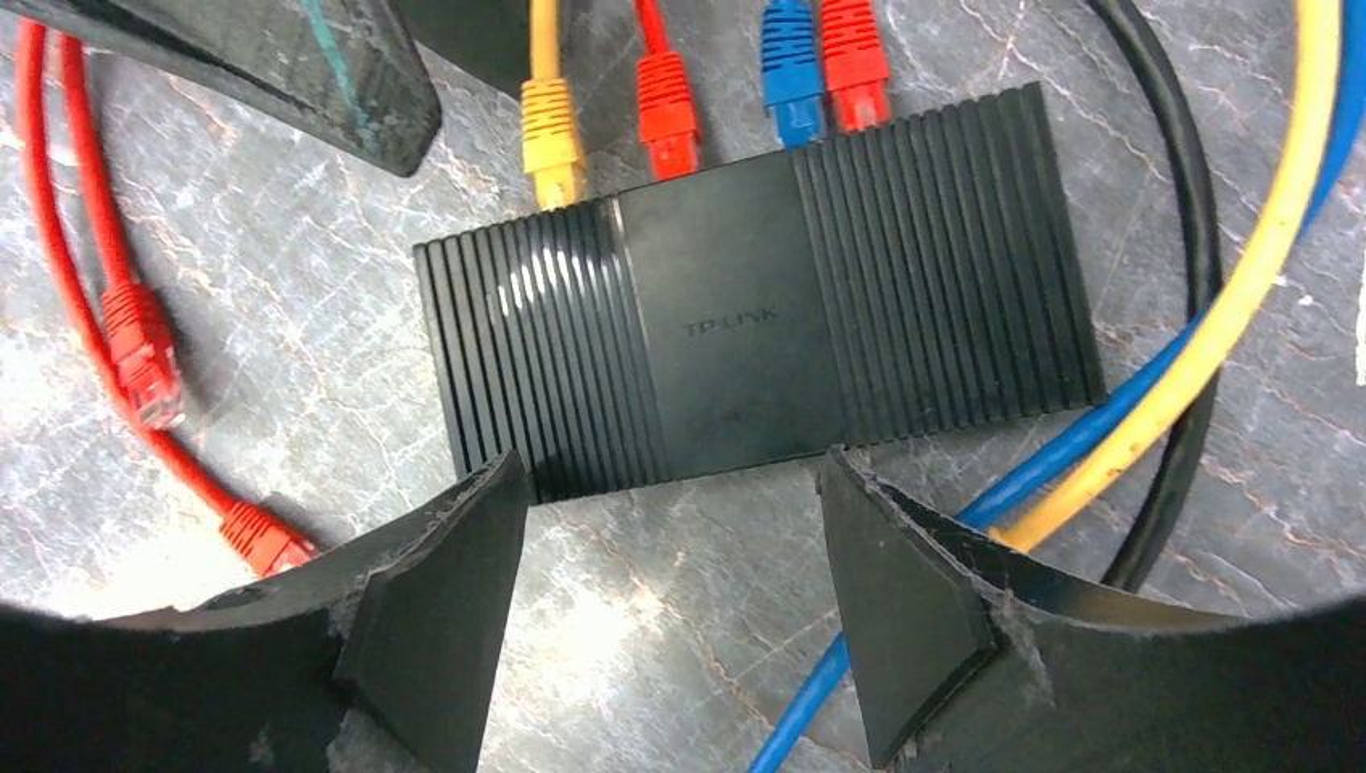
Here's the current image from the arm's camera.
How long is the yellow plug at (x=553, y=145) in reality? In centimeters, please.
It comes to about 3.0 centimeters.
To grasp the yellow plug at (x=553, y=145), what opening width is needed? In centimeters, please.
1.3 centimeters
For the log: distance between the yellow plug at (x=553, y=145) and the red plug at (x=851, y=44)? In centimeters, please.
The distance is about 7.0 centimeters.
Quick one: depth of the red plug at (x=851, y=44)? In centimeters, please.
Depth: 15.2 centimeters.
